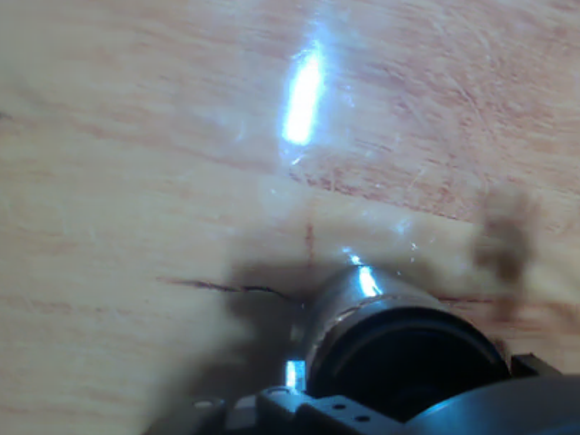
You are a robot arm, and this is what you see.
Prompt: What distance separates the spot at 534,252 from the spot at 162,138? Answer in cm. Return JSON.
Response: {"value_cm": 18.4}

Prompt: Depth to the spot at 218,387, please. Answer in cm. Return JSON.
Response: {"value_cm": 31.0}

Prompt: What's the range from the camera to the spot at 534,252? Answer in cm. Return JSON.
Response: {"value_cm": 30.6}

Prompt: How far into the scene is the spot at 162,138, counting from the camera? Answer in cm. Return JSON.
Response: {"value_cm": 30.3}

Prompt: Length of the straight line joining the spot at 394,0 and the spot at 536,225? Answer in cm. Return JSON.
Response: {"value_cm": 12.5}

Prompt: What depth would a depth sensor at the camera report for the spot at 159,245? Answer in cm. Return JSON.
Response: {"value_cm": 30.6}

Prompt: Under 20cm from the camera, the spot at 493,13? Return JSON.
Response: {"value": false}

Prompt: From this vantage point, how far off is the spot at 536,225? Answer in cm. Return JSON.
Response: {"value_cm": 30.6}

